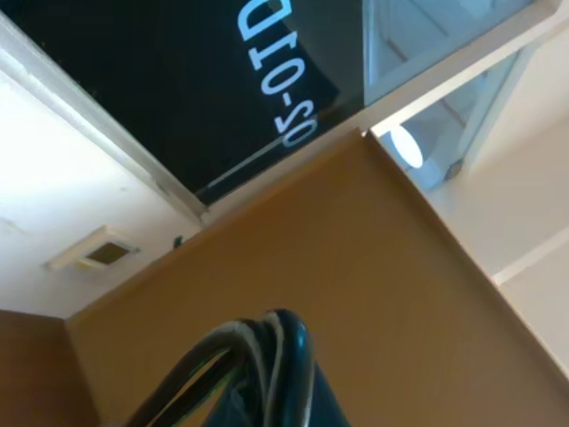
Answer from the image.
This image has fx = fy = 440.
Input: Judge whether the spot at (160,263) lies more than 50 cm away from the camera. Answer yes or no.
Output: yes
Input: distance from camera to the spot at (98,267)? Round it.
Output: 84 cm
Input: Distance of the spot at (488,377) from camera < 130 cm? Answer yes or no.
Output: yes
